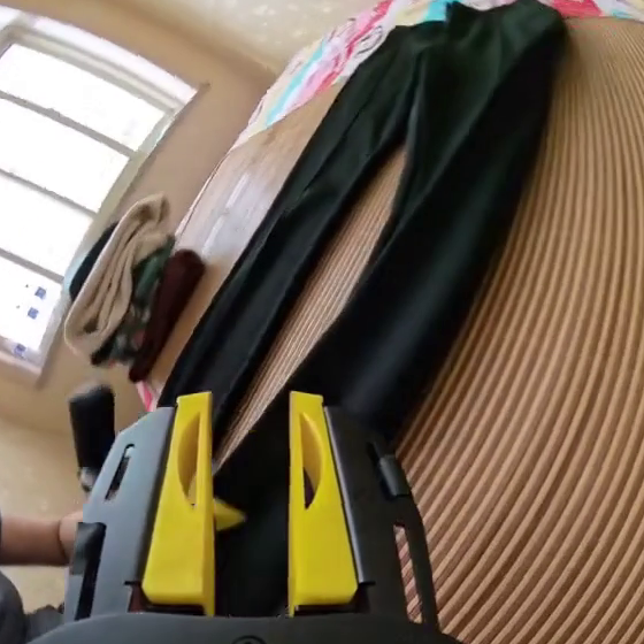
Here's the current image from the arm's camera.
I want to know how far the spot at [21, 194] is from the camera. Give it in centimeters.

106.3 centimeters or so.

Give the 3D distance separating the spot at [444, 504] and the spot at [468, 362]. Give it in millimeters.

I'd say 80 millimeters.

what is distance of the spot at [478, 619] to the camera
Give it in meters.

That's 0.097 meters.

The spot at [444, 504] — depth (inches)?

It's about 5.7 inches away.

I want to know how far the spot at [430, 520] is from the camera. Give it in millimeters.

Maybe 144 millimeters.

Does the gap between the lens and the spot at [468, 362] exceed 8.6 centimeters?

yes

